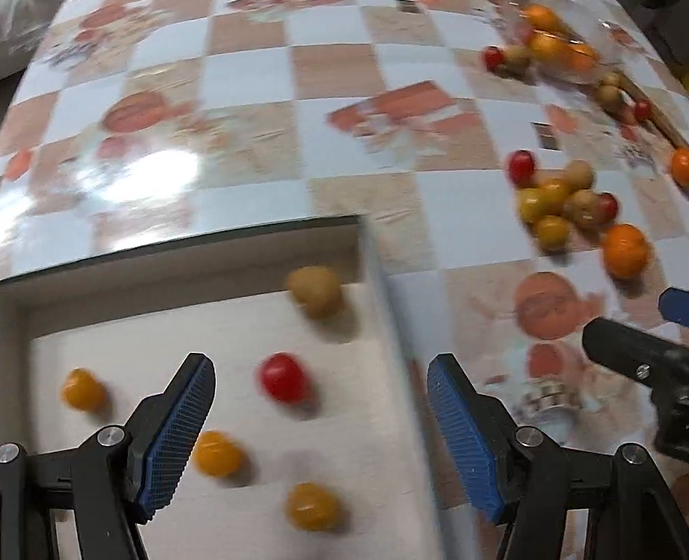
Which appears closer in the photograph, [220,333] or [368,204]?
[220,333]

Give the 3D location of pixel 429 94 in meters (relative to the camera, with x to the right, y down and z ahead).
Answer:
(0.063, -0.133, 0.251)

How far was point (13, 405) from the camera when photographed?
14.3 centimetres

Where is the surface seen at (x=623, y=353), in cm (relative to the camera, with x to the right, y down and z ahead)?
(10.6, 2.9, 11.5)

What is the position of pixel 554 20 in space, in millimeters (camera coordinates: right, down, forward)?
(209, -244, 268)

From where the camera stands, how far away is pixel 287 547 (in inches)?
5.87

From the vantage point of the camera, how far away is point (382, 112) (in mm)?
240

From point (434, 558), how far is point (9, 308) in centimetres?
25.6

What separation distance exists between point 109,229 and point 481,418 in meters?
0.215

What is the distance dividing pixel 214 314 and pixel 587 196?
0.237m

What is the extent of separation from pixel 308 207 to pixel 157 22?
24.6 cm

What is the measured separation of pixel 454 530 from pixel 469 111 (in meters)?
0.268

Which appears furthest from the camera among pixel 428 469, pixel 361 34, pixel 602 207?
pixel 361 34

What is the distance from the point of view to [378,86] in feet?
0.816

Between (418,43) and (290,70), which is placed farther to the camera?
(418,43)

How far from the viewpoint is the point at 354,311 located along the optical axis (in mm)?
194

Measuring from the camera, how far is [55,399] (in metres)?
0.159

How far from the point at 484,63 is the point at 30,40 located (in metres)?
1.107

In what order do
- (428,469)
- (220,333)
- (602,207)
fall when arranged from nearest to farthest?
(428,469), (220,333), (602,207)

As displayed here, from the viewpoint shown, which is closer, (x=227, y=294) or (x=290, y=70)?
(x=227, y=294)

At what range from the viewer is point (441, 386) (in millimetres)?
104

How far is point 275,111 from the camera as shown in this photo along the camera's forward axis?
232 mm

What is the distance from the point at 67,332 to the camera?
0.173 meters
